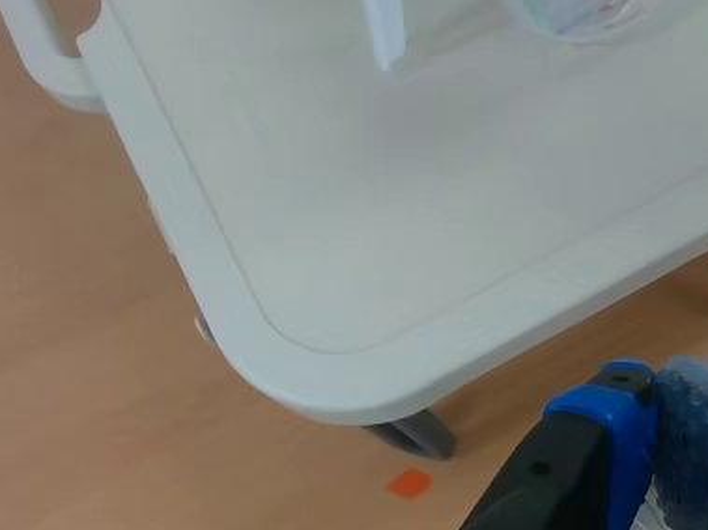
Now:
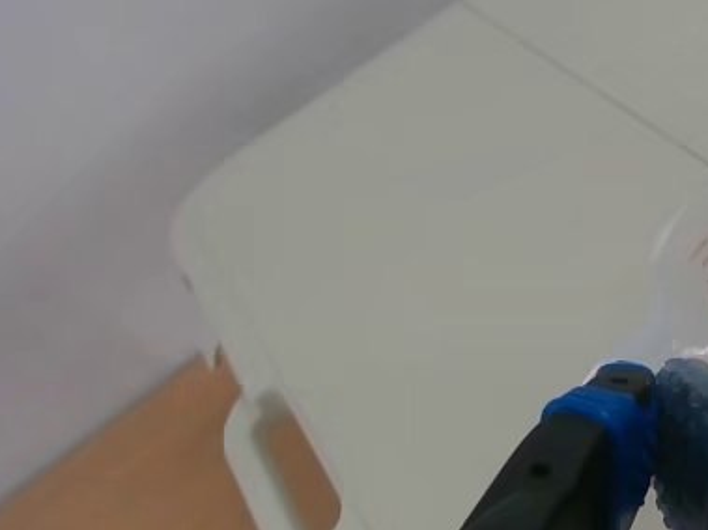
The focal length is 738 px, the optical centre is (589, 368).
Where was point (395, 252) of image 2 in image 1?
out of view
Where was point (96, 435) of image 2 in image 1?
out of view
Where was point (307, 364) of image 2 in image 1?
out of view
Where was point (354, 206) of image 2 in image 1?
out of view
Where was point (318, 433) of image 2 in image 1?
out of view
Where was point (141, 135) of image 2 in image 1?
out of view
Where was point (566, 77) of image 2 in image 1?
out of view
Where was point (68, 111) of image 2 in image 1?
out of view
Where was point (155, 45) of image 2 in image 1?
out of view
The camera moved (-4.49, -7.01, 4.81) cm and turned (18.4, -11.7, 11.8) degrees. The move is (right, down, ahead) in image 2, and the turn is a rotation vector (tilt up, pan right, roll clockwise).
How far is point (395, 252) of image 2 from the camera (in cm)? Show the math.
Match in image 1: out of view, so can't triangulate
Depth by eye: about 43.3 cm
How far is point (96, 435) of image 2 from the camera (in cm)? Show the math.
Match in image 1: out of view, so can't triangulate
Depth by eye: about 75.1 cm
